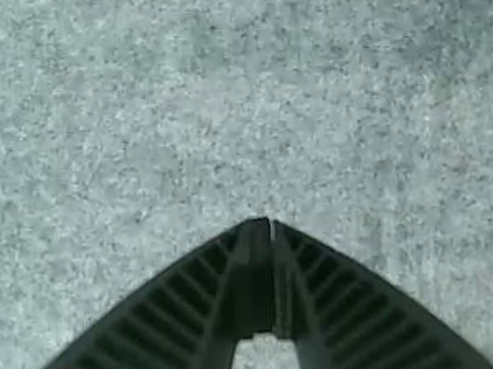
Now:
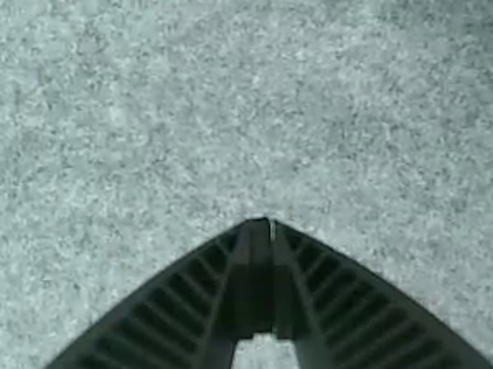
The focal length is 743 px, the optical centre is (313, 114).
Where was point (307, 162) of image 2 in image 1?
[147, 213]
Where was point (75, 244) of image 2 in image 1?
out of view
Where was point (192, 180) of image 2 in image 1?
[46, 249]
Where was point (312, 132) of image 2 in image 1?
[146, 185]
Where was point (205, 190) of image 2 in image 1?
[60, 256]
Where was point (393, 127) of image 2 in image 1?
[217, 168]
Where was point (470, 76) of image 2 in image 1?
[276, 109]
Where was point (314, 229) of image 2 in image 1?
hidden
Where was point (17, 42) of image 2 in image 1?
out of view
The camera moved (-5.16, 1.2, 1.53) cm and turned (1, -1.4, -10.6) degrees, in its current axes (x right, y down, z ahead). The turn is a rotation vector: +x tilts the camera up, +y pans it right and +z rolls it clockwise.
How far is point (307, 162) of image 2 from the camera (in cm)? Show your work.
Match in image 1: (147, 213)
Lens distortion: small
With the camera's turn undone = (147, 213) rotated by (-1, 1.4, 10.6) degrees = (149, 195)
Disparity in x = 149 - 307 = -158 px
Pixels from centre = 149 - 313 = -164 px
Depth = (focal length × move right - pixels from centre × move ahead) / disparity = (743 × (-5.16) - (-164) × 1.53) / (-158) = (-3833.88 - (-250.92)) / (-158) = -3582.96 / (-158) = 22.7 cm
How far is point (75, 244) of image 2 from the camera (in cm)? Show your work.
Match in image 1: out of view, so can't triangulate
Estimated depth ≈ 24.5 cm
